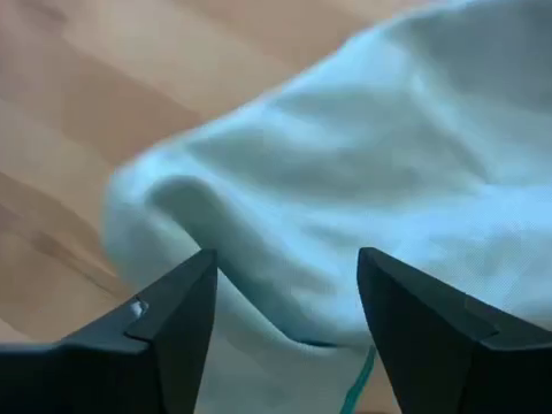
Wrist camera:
From the look of it, the spot at pixel (303, 73) is 0.191 m from the camera.
The distance from the camera to the spot at pixel (465, 67) comes out to 0.166 m.
Between the spot at pixel (204, 261) and the spot at pixel (422, 192), the nearer to the camera turns out to be the spot at pixel (204, 261).
